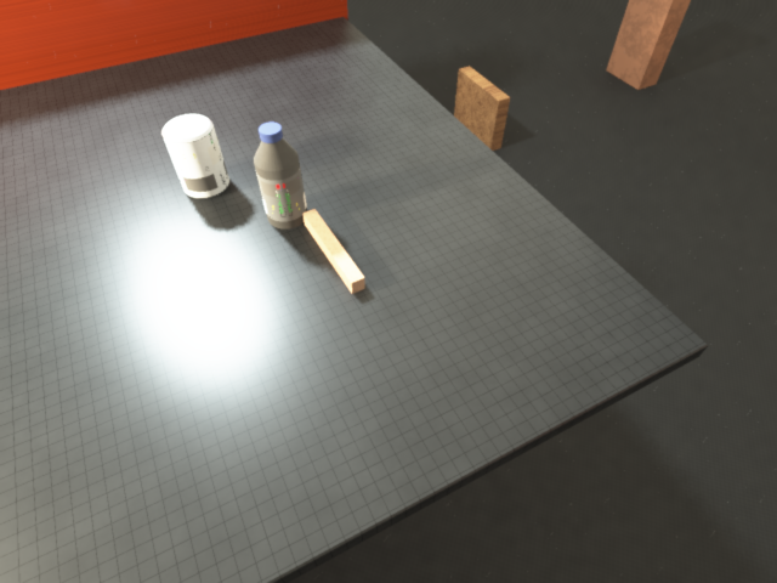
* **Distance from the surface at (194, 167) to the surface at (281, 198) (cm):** 16
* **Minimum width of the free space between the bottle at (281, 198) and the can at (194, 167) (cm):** 9
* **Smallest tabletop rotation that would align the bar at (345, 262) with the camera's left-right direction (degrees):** 60
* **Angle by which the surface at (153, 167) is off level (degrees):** 0
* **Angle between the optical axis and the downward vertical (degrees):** 40
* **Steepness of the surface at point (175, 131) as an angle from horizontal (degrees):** 1
